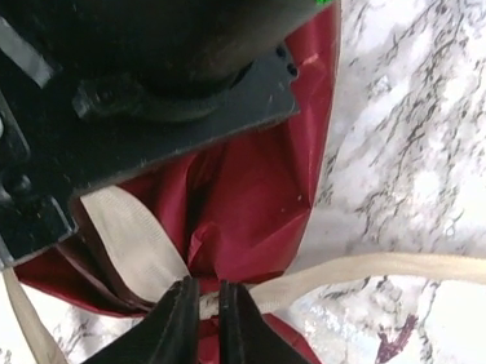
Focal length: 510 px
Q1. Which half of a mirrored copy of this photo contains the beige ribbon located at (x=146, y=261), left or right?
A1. right

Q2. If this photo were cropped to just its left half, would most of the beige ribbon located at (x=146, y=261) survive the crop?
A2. yes

